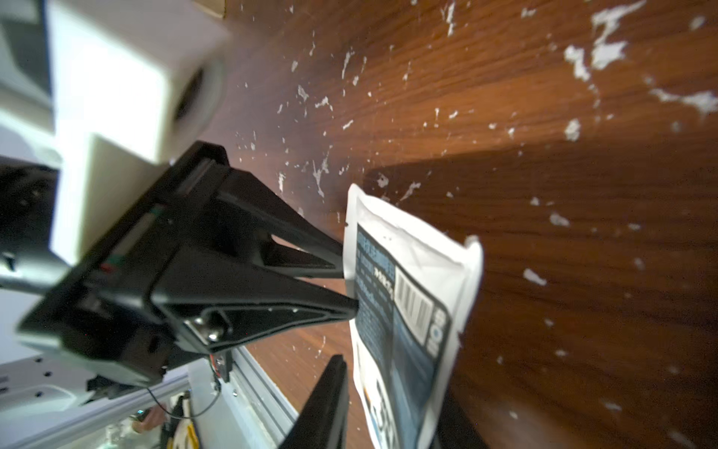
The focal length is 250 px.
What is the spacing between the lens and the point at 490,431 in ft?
0.349

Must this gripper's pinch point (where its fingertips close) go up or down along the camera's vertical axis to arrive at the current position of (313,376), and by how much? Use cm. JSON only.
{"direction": "down", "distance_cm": 6.2}

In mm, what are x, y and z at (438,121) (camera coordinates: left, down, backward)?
(-35, -46, -120)

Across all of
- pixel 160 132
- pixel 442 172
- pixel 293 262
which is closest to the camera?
pixel 160 132

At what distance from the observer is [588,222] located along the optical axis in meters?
0.083

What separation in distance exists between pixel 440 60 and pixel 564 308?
0.110 m

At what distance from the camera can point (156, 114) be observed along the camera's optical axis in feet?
0.206

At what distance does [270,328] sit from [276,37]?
23.7cm

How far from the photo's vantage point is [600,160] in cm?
8.1

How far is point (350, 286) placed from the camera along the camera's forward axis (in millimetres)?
140

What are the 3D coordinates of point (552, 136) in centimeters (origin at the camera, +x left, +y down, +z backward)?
(-6.7, -2.9, -9.0)

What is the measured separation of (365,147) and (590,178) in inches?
4.20

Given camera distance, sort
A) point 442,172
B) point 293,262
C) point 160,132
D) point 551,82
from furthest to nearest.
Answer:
point 293,262, point 442,172, point 551,82, point 160,132

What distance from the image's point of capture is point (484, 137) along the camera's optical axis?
10.6 centimetres

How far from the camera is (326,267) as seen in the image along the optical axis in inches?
6.09

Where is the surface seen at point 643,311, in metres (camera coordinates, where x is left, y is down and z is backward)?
(-0.083, 0.024, -0.075)

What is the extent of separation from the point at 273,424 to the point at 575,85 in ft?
1.105

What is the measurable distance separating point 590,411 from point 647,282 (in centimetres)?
4.4

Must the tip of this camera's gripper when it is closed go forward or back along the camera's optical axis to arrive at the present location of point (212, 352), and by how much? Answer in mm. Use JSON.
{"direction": "forward", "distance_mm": 36}

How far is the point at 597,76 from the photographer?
0.081m

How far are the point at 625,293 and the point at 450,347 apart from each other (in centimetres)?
6.1

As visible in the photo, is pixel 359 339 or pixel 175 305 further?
pixel 359 339

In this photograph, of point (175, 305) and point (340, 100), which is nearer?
point (175, 305)

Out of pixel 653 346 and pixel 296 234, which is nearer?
pixel 653 346

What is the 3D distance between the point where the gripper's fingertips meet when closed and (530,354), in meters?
0.063

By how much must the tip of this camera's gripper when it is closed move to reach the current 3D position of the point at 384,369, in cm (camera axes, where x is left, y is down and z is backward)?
(-0.8, 0.4, -0.6)

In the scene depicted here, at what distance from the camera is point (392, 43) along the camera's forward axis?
13.9 centimetres
